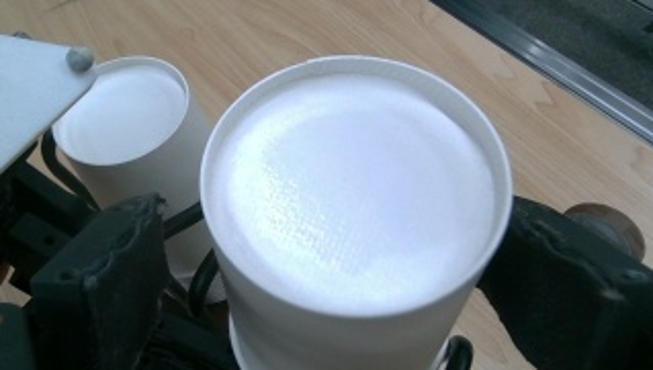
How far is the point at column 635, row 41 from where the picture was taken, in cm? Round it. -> 128
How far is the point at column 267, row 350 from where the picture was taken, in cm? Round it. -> 9
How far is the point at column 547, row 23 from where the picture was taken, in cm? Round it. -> 133
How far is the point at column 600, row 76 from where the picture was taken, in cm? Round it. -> 122
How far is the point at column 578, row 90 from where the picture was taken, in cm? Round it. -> 118
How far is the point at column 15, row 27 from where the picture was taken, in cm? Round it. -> 42
